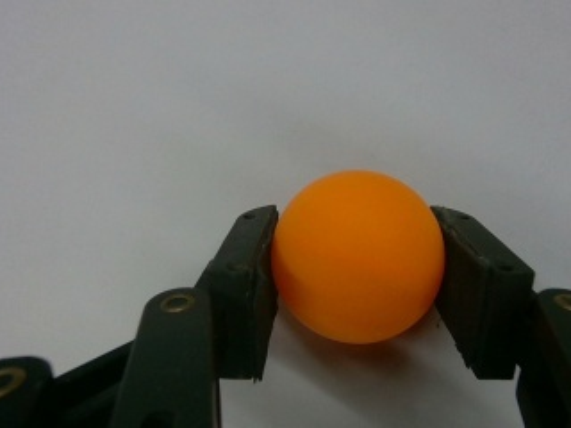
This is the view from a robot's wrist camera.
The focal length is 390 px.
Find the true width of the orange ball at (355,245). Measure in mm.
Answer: The orange ball at (355,245): about 35mm.
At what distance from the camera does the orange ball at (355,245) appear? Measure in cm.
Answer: Approximately 7.3cm.
